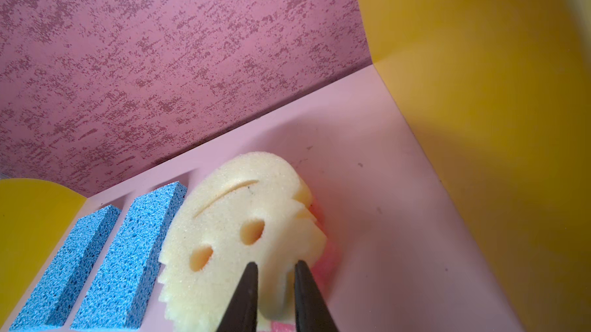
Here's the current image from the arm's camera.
Input: Is the gap between the fingertips and the smiley sponge at (231, 209) smaller than 24 millimetres? Answer in JSON.
Output: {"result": false}
